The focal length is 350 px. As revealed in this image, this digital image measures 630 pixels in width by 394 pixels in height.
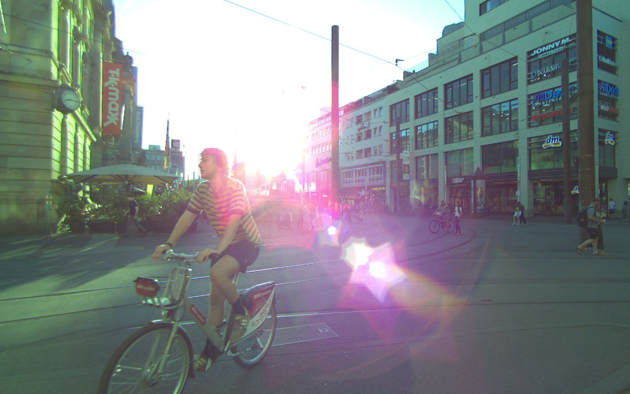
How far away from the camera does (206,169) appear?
2801mm

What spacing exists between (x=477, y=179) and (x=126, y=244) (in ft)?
116

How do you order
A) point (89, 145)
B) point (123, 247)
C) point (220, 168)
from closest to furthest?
1. point (220, 168)
2. point (123, 247)
3. point (89, 145)

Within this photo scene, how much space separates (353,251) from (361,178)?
52.7 m

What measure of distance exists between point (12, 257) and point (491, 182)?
47.5 metres

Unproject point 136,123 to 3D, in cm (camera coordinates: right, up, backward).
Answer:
(-2615, 1038, -5102)

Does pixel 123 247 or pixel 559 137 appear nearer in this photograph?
pixel 123 247

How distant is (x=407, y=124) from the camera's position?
51.7 meters

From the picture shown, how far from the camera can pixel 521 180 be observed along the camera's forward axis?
36392 millimetres

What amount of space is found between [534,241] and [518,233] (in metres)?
2.90

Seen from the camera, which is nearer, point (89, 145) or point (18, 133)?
point (18, 133)

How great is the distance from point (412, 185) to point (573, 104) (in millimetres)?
38136

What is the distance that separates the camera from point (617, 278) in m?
6.59

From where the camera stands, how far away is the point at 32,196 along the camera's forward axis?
14.3m

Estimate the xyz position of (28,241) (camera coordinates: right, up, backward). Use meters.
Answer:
(-9.46, -1.43, -11.50)

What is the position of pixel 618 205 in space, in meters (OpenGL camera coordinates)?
(27.77, -0.76, -31.40)

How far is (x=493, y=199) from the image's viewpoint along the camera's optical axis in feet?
147

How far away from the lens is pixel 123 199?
49.5 feet

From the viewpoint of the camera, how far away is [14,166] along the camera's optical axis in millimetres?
14212

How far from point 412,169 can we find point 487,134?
12818 millimetres

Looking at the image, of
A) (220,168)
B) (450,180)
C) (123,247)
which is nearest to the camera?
(220,168)

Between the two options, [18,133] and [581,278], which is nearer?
[581,278]

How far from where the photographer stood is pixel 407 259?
8.66 metres
